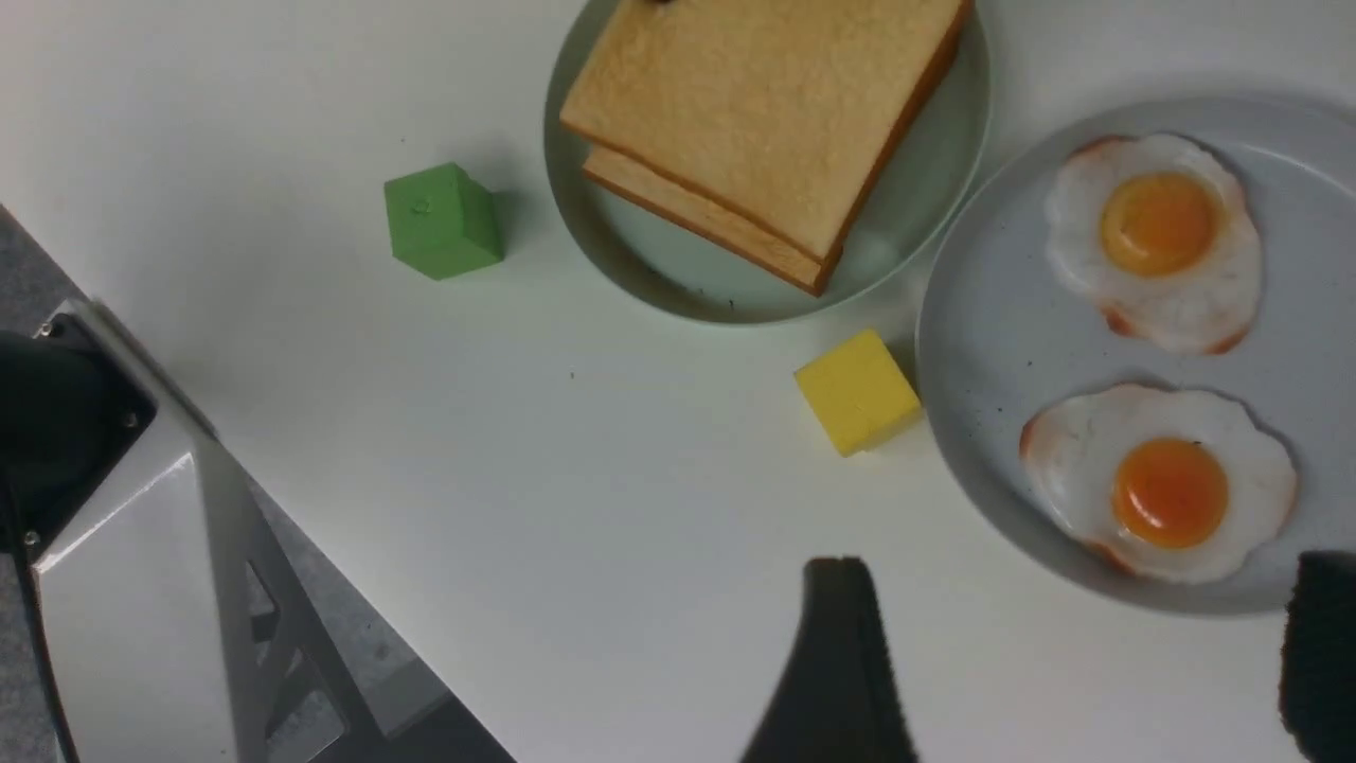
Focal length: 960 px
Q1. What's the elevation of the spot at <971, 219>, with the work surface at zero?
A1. 0.7 inches

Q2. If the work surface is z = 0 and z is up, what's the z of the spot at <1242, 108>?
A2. 0.6 inches

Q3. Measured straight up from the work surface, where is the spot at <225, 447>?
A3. 0.0 inches

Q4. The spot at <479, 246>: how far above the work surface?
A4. 0.9 inches

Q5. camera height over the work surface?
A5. 15.2 inches

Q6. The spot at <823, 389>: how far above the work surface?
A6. 1.4 inches

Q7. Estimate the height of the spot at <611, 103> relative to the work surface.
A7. 1.7 inches

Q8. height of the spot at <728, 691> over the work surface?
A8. 0.0 inches

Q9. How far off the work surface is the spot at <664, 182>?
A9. 0.8 inches

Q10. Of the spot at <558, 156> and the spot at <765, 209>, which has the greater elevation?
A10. the spot at <765, 209>

